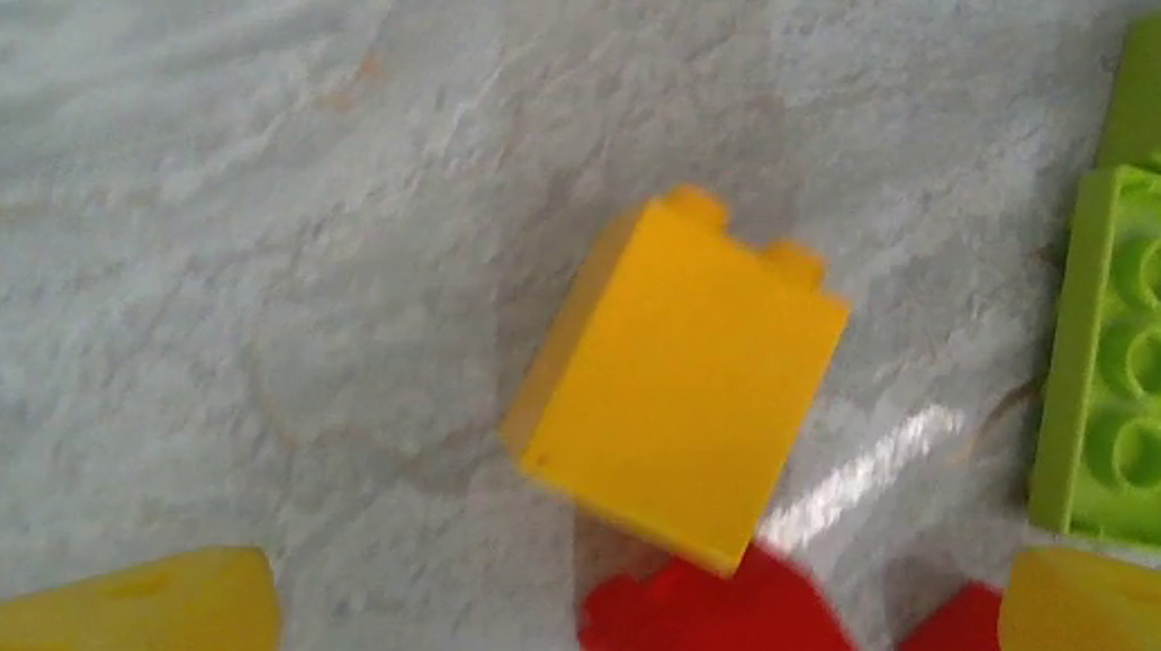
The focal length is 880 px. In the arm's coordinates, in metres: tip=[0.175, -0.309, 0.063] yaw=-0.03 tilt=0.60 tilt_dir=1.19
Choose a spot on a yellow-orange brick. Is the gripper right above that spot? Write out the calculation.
Yellow-orange brick: at (681, 380)
Where the gripper would land: (569, 520)
Error right in the picture ≈ 0.009 m
Error up in the picture ≈ 0.022 m
Picture right, in the arm's axes = (cos(yaw), sin(yaw)) = (cos(-0.03), sin(-0.03)) = (1.000, -0.030)
Picture up, in the arm's axes = (-sin(yaw), cos(yaw)) = (0.030, 1.000)
Move = error right × picture right + error up × picture up = 0.009 × (1.000, -0.030) + 0.022 × (0.030, 1.000) = (0.010, 0.022) m
Target = tip + move = (0.175, -0.309) + (0.010, 0.022) = (0.185, -0.287) m
Length of the move = √(0.010² + 0.022²) = 0.024 m
Lined up (within 0.02 m)? 0.024 ≥ 0.02, so no
